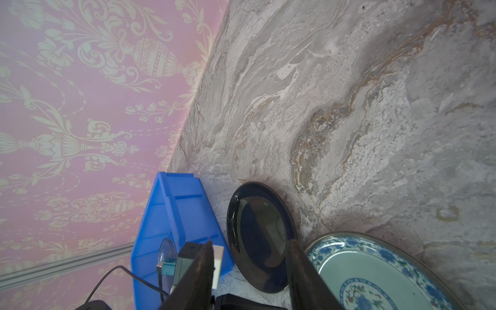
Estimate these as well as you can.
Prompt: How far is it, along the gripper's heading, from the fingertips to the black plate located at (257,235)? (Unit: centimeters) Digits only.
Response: 13.7

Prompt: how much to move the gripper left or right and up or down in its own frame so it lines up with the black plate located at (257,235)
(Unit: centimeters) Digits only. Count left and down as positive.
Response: [-1.4, 15.6]

